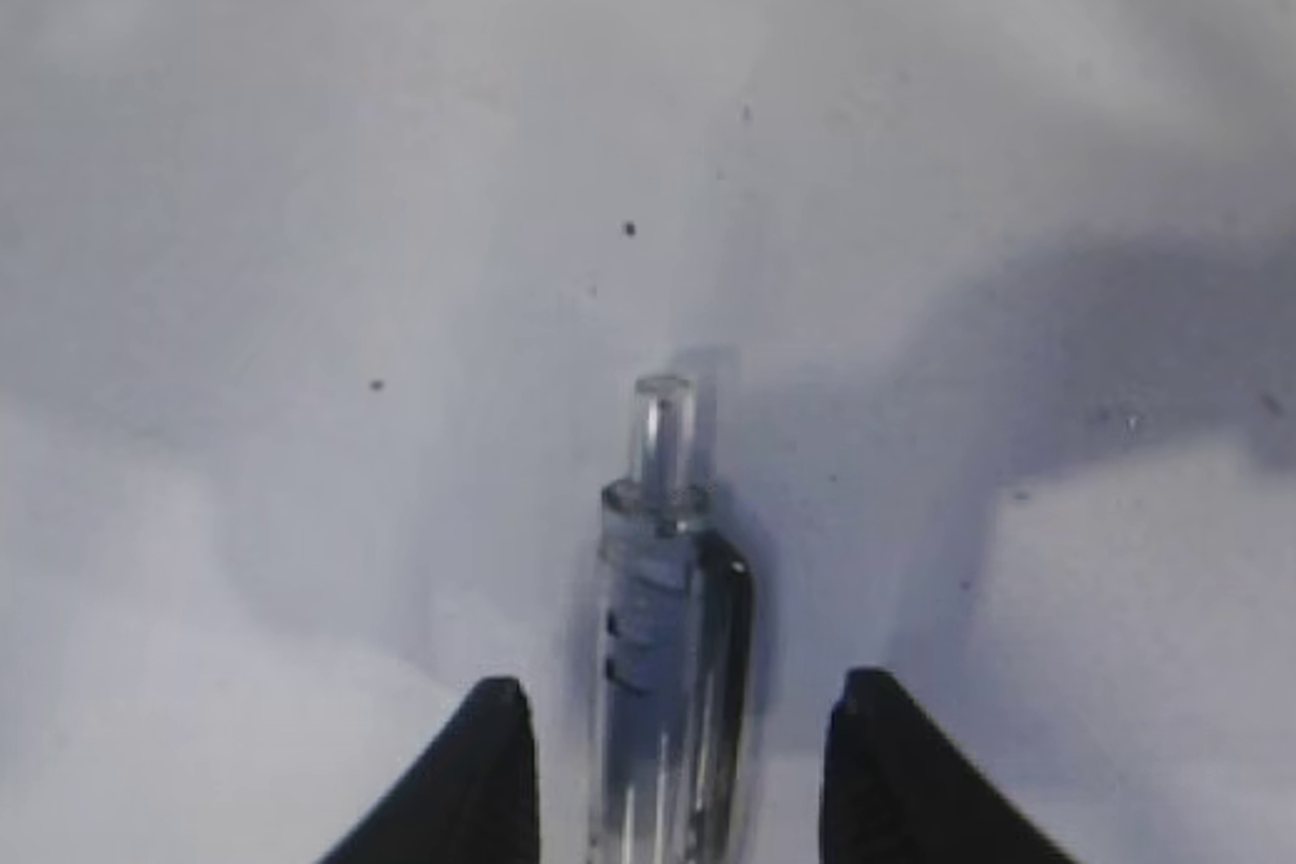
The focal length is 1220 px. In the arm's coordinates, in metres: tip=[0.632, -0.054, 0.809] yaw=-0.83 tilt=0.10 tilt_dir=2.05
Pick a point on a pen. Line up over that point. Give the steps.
Pen: at (672, 585)
Spot straight below the gripper: (669, 705)
Offset right in the picture ≈ 0.000 m
Offset up in the picture ≈ 0.012 m
Picture right, in the arm's axes = (cos(yaw), sin(yaw)) = (cos(-0.83), sin(-0.83)) = (0.675, -0.738)
Picture up, in the arm's axes = (-sin(yaw), cos(yaw)) = (0.738, 0.675)
Move = offset right × picture right + offset up × picture up = 0.000 × (0.675, -0.738) + 0.012 × (0.738, 0.675) = (0.009, 0.008) m
Target = tip + move = (0.632, -0.054) + (0.009, 0.008) = (0.641, -0.046) m
Distance to move = √(0.009² + 0.008²) = 0.012 m
Lined up to begin with (within 0.02 m)? 0.012 < 0.02, so yes
